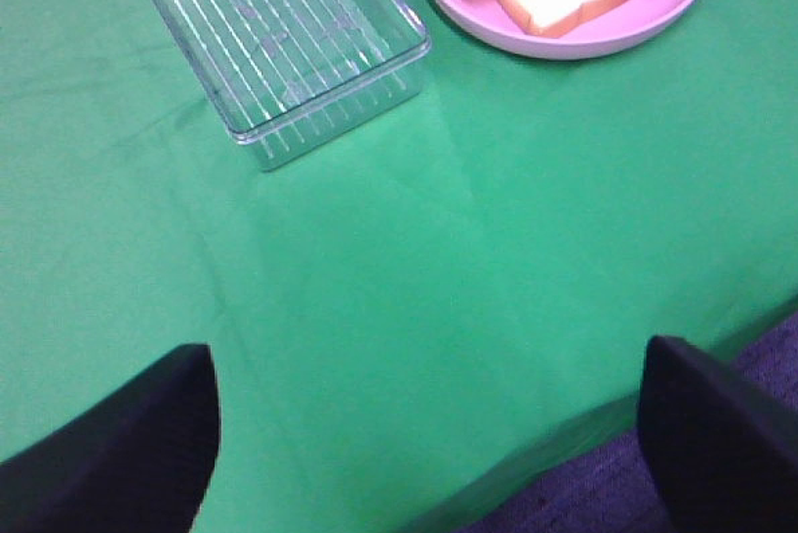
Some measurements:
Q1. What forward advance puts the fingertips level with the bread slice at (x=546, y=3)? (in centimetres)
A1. 36.2 cm

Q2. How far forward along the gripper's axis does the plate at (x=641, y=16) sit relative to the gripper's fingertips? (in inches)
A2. 14.7 in

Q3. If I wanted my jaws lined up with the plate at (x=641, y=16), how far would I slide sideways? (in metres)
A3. 0.154 m to the right

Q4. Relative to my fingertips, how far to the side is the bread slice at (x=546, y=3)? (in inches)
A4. 3.4 in to the right

